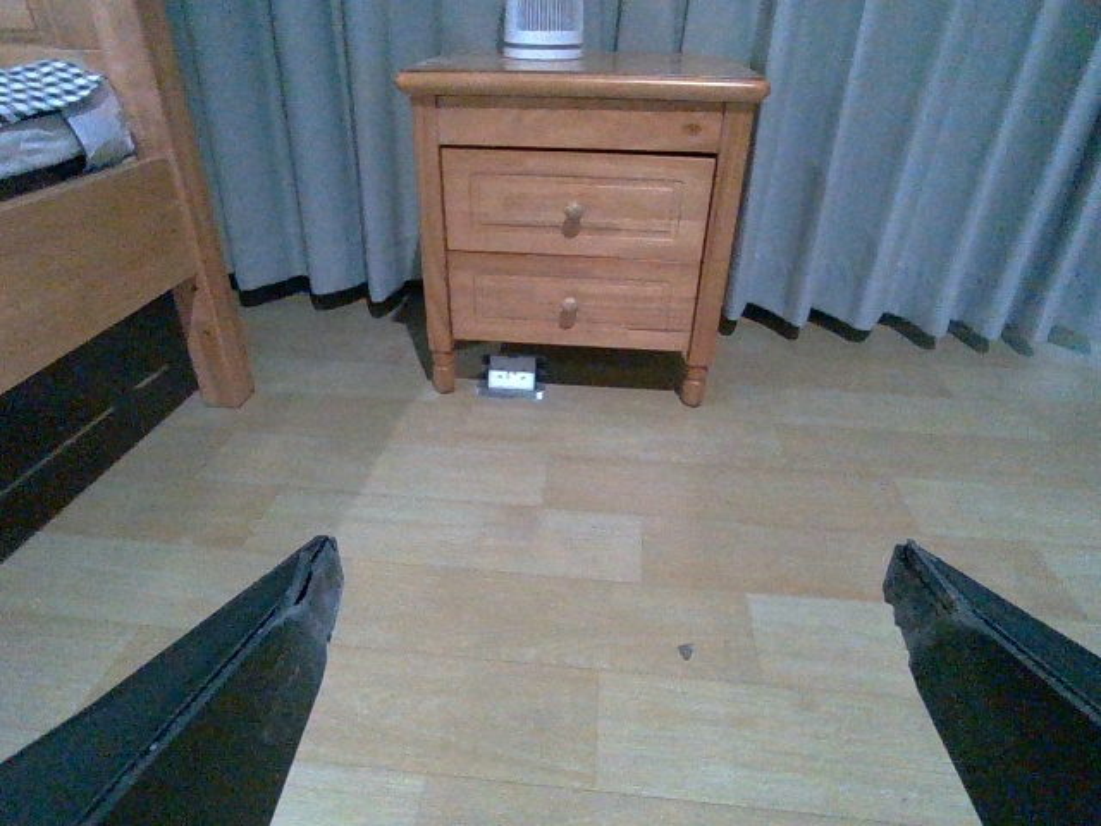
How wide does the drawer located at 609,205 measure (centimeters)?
13.2 cm

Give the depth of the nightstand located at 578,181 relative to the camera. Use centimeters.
92.3 cm

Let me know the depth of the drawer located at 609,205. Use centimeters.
93.3 cm

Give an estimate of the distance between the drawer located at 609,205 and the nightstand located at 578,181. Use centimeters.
5.3 cm

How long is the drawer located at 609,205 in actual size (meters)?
0.360 m

